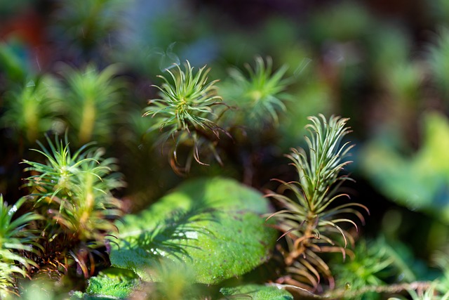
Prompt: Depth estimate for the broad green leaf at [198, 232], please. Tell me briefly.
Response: 11.7 cm from the camera.

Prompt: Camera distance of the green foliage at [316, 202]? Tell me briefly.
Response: About 11.5 cm.

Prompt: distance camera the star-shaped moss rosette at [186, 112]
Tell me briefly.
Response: 11.5 cm from the camera.

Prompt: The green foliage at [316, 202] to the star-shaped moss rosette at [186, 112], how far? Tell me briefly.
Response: Best guess: 2.9 cm.

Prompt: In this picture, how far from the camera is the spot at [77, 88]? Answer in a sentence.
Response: I'd say 13.9 cm.

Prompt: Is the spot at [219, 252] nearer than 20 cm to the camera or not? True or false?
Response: True.

